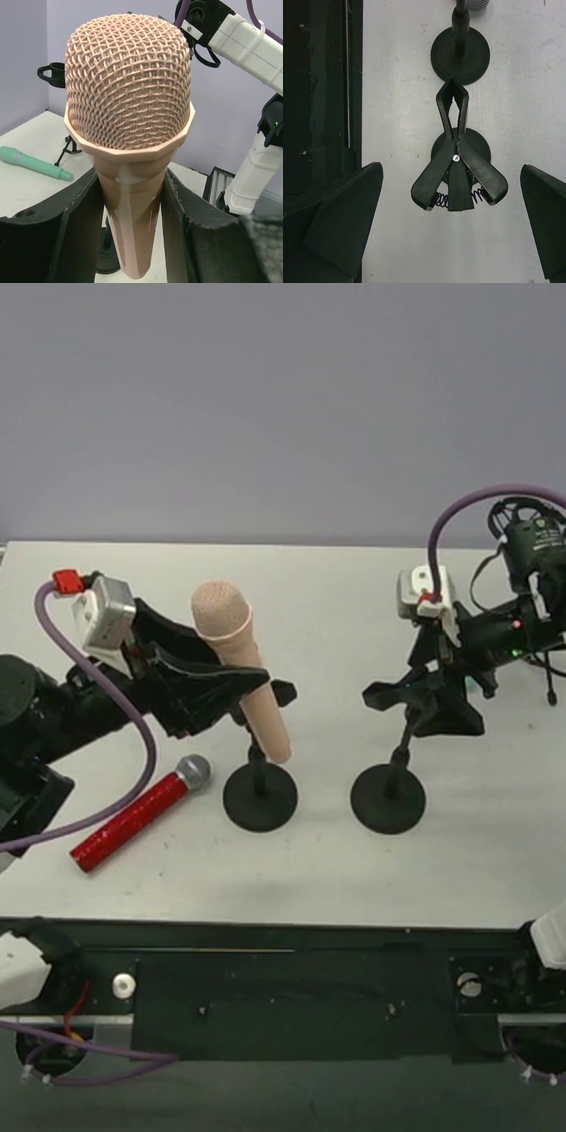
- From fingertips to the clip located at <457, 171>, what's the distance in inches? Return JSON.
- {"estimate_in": 0.9}
